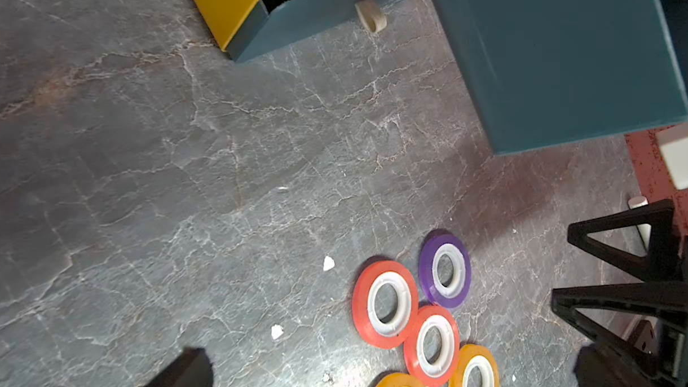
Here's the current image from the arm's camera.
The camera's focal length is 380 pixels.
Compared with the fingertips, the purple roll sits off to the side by 4 centimetres to the right.
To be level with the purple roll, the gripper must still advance 19 centimetres.
